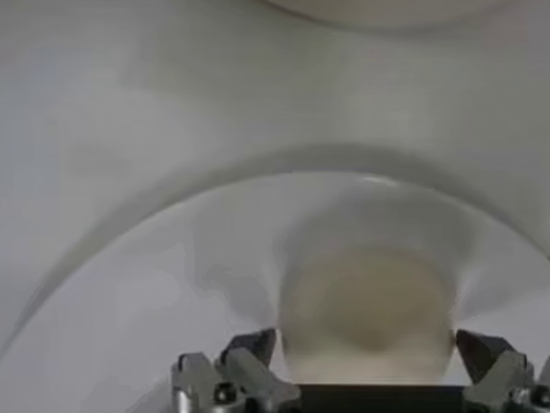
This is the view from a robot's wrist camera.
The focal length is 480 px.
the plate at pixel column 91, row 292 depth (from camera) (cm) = 23
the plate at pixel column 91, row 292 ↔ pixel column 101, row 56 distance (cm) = 13
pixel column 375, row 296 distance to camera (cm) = 23
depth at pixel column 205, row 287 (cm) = 24
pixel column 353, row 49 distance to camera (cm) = 27
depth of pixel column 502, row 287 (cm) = 23
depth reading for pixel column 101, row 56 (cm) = 27
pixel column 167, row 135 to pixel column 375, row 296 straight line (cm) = 14
